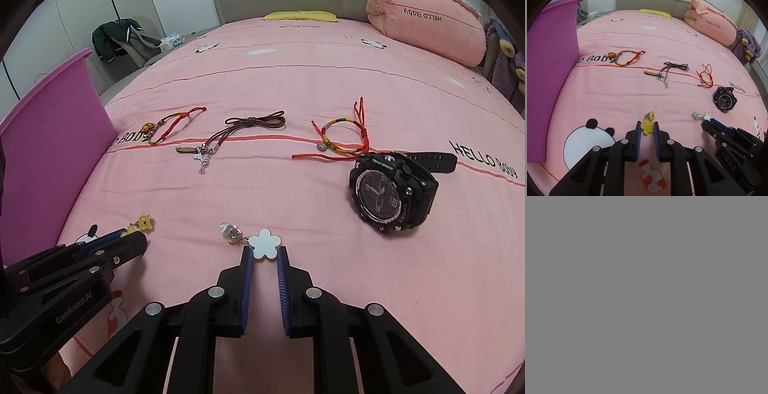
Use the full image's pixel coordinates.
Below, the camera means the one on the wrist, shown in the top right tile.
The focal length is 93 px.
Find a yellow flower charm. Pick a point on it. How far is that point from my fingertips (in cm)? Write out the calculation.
Where the fingertips would meet: pixel (647, 124), depth ≈ 13.1 cm
Yellow flower charm: pixel (647, 127), depth ≈ 12.4 cm
Forward = object depth − fingertip depth = 12.4 − 13.1 = -0.7 cm
Right of the fingertips ≈ -0.1 cm
Down from the fingertips ≈ 0.2 cm
Straight-line distance = √(forward² + right² + down²) = √((-0.7)² + (-0.1)² + 0.2²) = 0.7 cm
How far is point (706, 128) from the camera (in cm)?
12.6
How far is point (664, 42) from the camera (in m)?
0.298
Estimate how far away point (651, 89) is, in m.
0.164
